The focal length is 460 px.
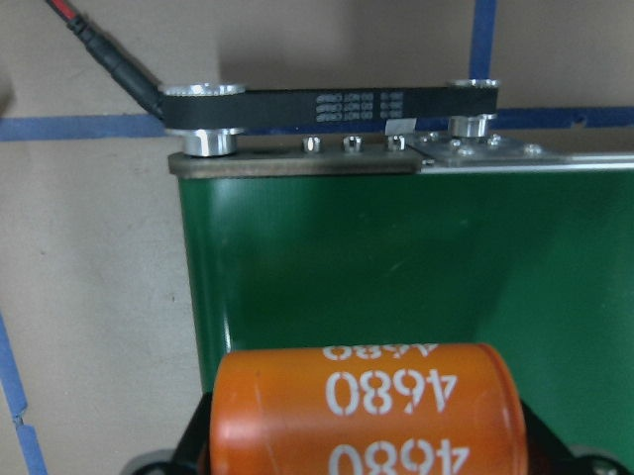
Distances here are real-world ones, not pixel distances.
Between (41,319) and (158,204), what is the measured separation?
0.287 feet

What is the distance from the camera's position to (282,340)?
16.9cm

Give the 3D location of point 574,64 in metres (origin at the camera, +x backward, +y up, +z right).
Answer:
(-0.216, 0.082, 0.120)

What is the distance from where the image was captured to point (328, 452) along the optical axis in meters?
0.121

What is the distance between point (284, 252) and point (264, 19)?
0.106 meters

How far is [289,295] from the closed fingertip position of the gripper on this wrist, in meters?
0.044

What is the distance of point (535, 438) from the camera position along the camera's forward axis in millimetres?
116

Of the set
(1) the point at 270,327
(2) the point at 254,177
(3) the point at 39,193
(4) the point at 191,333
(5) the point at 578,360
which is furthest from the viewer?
(4) the point at 191,333

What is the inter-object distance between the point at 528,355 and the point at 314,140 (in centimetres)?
12.1

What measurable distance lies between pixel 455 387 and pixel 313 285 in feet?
0.192

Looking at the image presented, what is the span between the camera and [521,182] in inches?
6.20

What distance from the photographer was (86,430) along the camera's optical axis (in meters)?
0.259

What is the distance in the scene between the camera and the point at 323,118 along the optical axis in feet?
0.497

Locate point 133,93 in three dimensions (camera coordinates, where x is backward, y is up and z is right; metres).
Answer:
(-0.197, 0.063, -0.080)

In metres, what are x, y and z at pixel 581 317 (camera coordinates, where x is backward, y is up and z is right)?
(-0.181, -0.031, 0.104)

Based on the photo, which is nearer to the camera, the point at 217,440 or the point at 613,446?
the point at 217,440

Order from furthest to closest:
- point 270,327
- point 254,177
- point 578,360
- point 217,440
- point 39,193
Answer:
point 39,193, point 578,360, point 270,327, point 254,177, point 217,440

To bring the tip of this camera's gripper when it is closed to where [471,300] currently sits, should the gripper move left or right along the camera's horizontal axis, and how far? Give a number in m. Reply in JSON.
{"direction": "right", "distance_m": 0.044}

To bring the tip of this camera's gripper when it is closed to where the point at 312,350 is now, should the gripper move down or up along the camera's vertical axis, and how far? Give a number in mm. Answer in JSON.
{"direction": "up", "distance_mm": 24}

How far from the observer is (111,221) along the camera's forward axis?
21.9 cm

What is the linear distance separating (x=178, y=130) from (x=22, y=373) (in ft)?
0.607

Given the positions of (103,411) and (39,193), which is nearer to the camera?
(39,193)

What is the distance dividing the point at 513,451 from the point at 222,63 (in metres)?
0.179

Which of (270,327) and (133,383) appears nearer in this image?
(270,327)

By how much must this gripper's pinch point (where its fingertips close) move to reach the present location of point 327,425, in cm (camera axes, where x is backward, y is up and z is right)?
(3.8, 0.8, -1.0)

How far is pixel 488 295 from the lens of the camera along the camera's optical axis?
0.566ft

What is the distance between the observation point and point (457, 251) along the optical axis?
0.164 m
